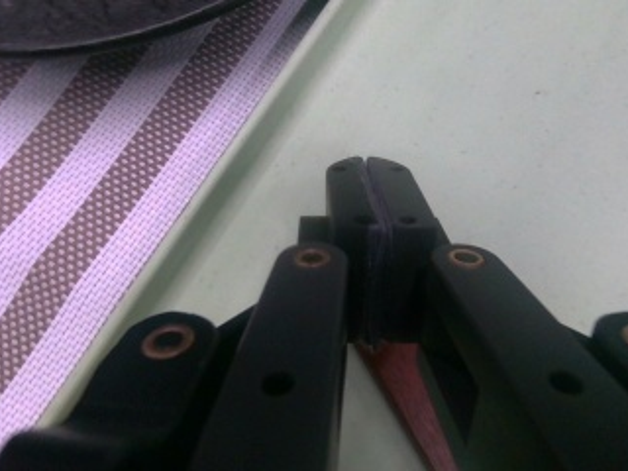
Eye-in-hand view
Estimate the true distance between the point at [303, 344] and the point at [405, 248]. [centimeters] 3.2 centimeters
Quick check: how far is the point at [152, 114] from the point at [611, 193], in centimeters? 13.1 centimeters
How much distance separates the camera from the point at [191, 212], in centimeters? 10.4 centimeters
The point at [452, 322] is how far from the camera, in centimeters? 7.0 centimeters
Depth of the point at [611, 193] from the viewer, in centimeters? 11.7 centimeters
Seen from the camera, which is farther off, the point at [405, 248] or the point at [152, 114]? the point at [152, 114]
